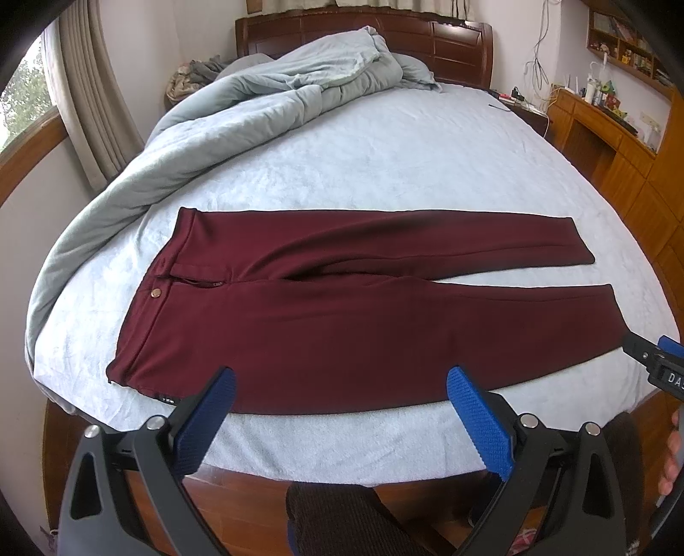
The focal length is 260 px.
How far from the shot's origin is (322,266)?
0.382 m

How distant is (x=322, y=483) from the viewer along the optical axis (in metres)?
0.255

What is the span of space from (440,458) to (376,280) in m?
0.257

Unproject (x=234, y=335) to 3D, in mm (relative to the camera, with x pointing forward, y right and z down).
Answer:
(322, -141, 56)

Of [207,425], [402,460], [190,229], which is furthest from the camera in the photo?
[190,229]

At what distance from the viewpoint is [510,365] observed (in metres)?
0.294

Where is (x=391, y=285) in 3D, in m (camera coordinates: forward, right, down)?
(0.369, 0.070, -0.009)

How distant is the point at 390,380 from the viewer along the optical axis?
294mm

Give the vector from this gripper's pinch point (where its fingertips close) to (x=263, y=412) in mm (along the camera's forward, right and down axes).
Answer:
(145, -91, 105)

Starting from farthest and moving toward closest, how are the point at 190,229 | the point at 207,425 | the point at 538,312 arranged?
the point at 190,229 > the point at 538,312 > the point at 207,425

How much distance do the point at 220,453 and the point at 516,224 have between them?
0.642 meters

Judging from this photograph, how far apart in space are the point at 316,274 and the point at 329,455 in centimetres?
24.6

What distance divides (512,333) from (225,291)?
1.386 feet

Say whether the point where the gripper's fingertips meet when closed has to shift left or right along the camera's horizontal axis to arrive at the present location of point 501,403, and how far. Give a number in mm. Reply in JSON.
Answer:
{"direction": "right", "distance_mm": 58}

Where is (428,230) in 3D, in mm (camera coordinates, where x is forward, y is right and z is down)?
(447, 155, -110)

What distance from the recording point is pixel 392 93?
1.015 meters

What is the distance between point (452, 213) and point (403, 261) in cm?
18.3

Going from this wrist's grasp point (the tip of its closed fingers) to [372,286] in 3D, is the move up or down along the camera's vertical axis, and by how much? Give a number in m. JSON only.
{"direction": "up", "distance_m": 0.042}

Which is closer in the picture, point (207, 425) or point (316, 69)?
point (207, 425)

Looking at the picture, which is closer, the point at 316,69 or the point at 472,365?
the point at 472,365

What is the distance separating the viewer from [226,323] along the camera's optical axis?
1.087 ft

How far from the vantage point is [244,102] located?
2.527 ft

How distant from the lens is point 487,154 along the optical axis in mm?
658

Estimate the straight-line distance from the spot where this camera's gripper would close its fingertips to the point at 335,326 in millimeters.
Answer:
202

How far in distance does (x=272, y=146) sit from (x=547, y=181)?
864mm

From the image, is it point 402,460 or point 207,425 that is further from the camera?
point 402,460

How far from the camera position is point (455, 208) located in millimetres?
500
